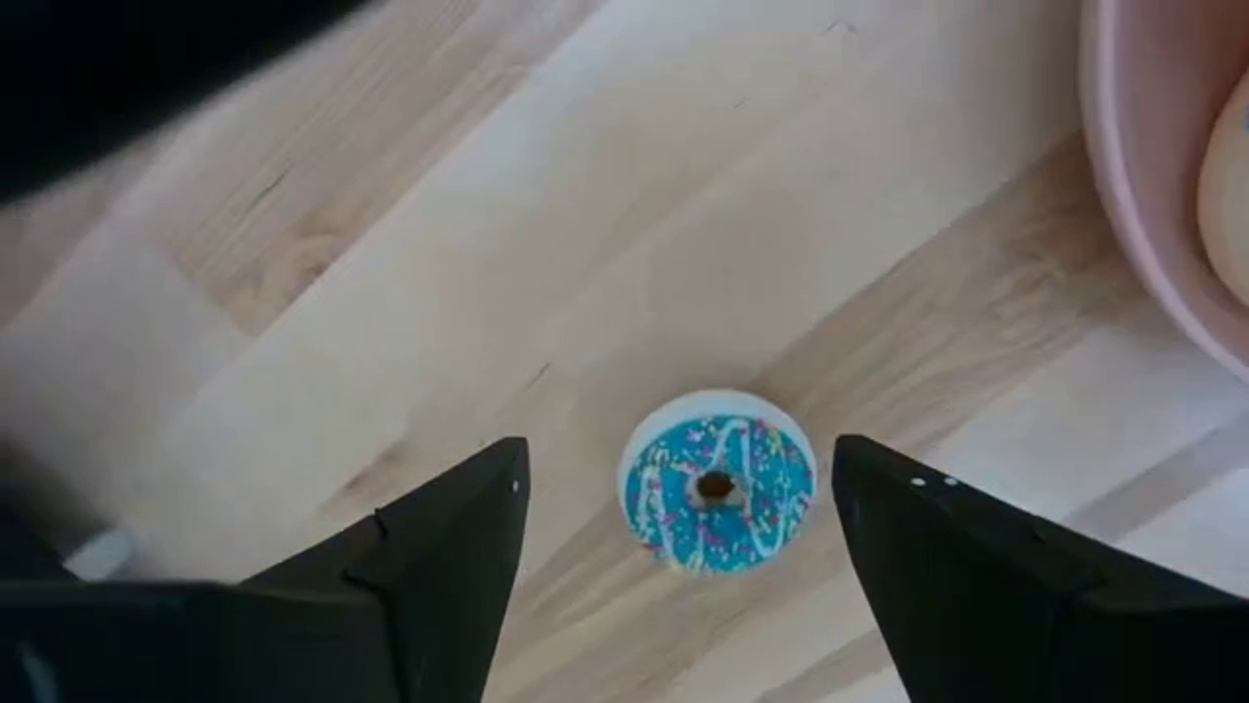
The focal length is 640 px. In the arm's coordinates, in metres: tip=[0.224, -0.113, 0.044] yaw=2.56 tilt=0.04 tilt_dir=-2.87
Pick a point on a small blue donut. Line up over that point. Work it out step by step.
Small blue donut: pixel (713, 485)
Spot straight below the gripper: (665, 364)
Offset right in the image: about 0.011 m
Offset up in the image: about -0.025 m
Image right, in the arm's axes = (cos(yaw), sin(yaw)) = (cos(2.56), sin(2.56)) = (-0.836, 0.549)
Image up, in the arm's axes = (-sin(yaw), cos(yaw)) = (-0.549, -0.836)
Move = offset right * image right + offset up * image up = 0.011 * (-0.836, 0.549) + (-0.025) * (-0.549, -0.836) = (0.005, 0.027) m
Target = tip + move = (0.224, -0.113) + (0.005, 0.027) = (0.229, -0.086) m
Length of the move = sqrt(0.005^2 + 0.027^2) = 0.027 m
Lined up already (within 0.02 m)? 0.027 >= 0.02, so no
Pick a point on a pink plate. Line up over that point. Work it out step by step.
Pink plate: pixel (1154, 176)
Spot straight below the gripper: (665, 364)
Offset right in the image: about 0.100 m
Offset up in the image: about 0.048 m
Image right, in the arm's axes = (cos(yaw), sin(yaw)) = (cos(2.56), sin(2.56)) = (-0.836, 0.549)
Image up, in the arm's axes = (-sin(yaw), cos(yaw)) = (-0.549, -0.836)
Move = offset right * image right + offset up * image up = 0.100 * (-0.836, 0.549) + 0.048 * (-0.549, -0.836) = (-0.110, 0.015) m
Target = tip + move = (0.224, -0.113) + (-0.110, 0.015) = (0.114, -0.098) m
Length of the move = sqrt((-0.110)^2 + 0.015^2) = 0.111 m
Lined up already (within 0.02 m)? 0.111 >= 0.02, so no
